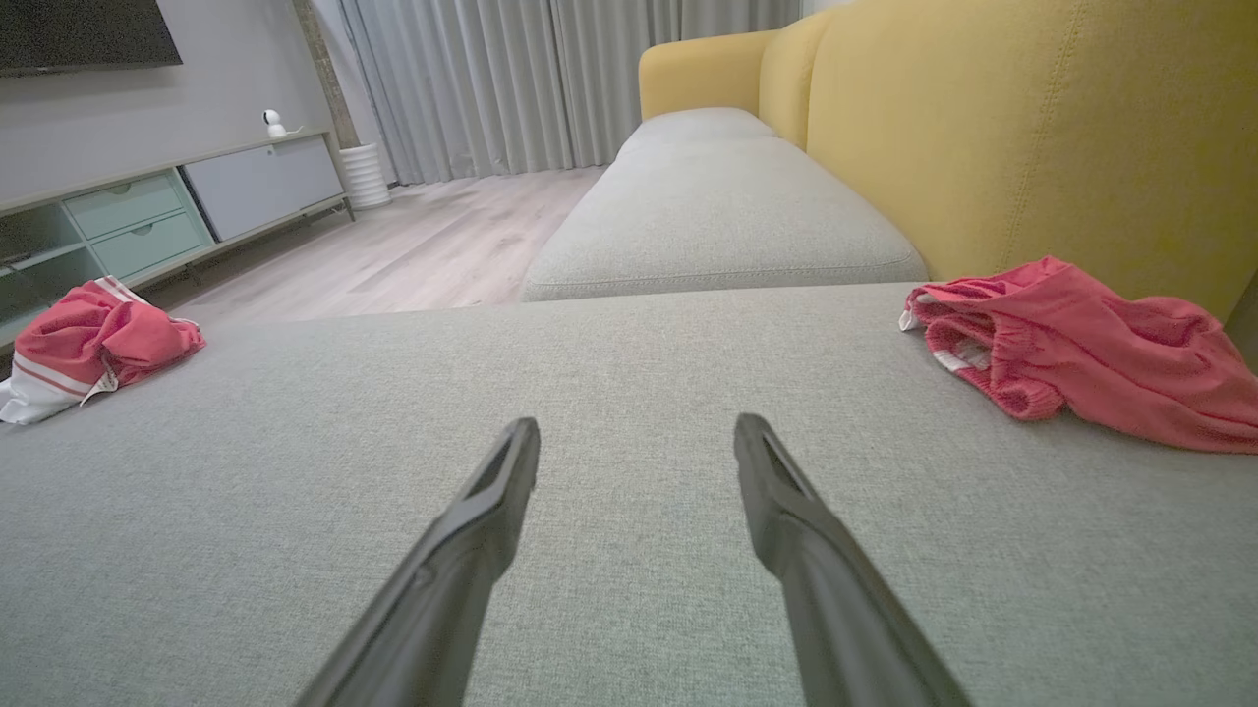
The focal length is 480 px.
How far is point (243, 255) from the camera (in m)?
2.45
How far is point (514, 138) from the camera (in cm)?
353.2
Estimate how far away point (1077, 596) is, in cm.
18.2
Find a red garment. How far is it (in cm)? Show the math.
Position in the image: (1037, 335)
Edge pixels: (1074, 411), (1097, 281)
Size in the image = sqrt((1097 - 1074)**2 + (411 - 281)**2) = 132 px
Actual size ~ 6.7 cm
Distance = focal length * actual size / size in the image = 480 * 6.7 / 132 = 24.4 cm
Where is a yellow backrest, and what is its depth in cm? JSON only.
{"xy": [1037, 126], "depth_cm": 46.0}
